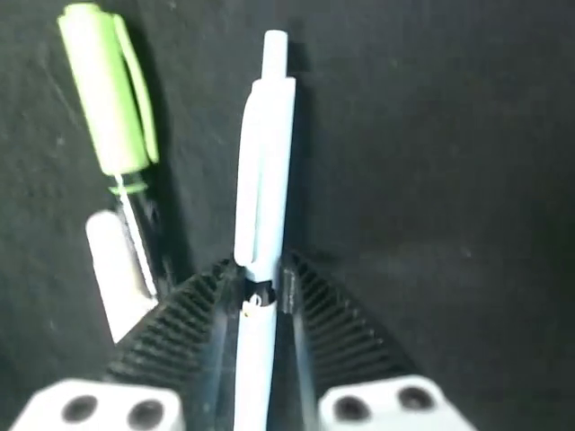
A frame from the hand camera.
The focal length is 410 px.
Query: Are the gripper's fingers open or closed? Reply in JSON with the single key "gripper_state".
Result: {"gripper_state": "closed"}
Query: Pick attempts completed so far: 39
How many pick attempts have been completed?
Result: So far, 39 pick attempts have been completed.
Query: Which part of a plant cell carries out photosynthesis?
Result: The chloroplast
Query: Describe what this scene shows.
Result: A pale, light blue pen lies on a dark surface, with its lower part between two ribbed black gripper fingers on white mounts. To its left are a bright green cap with a clip on a dark barrel and a white rounded object partly hidden behind it.
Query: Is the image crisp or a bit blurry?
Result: A bit blurry
Query: Say the depth of the green pen @ (106, 89). I need it in centimeters.
Result: approximately 11.1 cm
